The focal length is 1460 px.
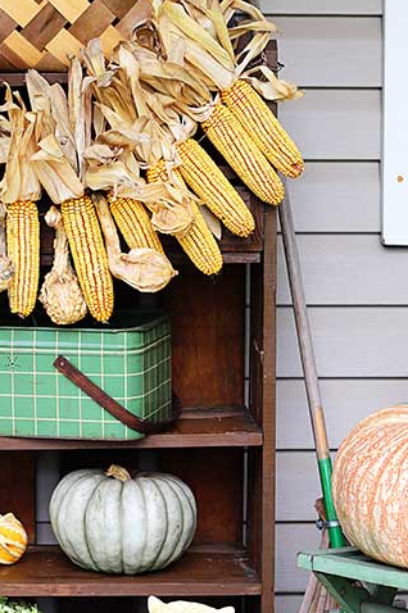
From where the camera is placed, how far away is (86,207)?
8.22ft

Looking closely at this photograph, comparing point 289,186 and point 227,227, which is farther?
point 289,186

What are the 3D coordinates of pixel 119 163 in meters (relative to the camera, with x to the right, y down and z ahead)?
(-0.14, -0.24, 2.48)

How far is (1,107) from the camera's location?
2508mm

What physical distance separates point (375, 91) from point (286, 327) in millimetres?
522

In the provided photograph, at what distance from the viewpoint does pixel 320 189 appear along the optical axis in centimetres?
302

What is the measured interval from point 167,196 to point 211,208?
0.09 meters

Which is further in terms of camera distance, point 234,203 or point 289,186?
point 289,186

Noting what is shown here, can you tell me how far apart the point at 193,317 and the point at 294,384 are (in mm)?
256

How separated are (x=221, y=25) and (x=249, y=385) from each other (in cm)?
78

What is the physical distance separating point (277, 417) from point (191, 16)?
3.03 ft

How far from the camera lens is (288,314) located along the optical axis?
304 cm

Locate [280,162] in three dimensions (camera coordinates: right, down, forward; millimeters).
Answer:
(133, -252, 2546)

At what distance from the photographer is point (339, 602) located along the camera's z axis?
247 centimetres

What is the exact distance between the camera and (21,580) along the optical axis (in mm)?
2676

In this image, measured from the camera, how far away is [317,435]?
277cm

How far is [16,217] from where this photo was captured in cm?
248

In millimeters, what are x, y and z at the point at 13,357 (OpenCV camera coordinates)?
(-340, 90, 2608)

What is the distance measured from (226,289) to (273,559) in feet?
1.86

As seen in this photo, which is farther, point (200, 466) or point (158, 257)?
point (200, 466)

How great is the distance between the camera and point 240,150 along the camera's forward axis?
2.53 meters
